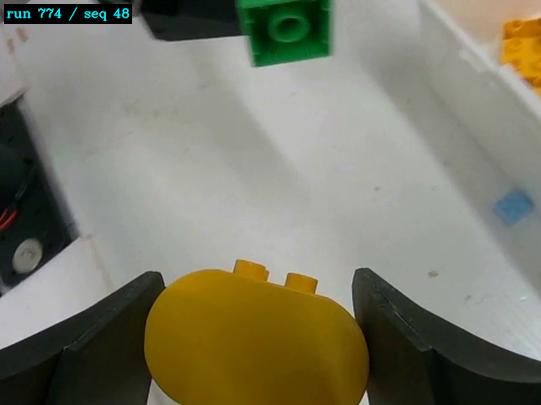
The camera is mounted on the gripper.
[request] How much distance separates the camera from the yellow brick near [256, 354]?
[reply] about 121mm
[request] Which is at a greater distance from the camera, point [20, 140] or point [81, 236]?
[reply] point [20, 140]
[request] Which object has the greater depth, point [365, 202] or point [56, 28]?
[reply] point [56, 28]
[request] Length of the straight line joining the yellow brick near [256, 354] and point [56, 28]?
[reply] about 514mm
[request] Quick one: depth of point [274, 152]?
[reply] about 357mm
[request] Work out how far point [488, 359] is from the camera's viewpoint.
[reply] about 74mm
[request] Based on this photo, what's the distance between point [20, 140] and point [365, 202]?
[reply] about 349mm
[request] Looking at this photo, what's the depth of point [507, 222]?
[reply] about 275mm
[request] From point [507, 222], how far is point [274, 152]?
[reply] about 172mm
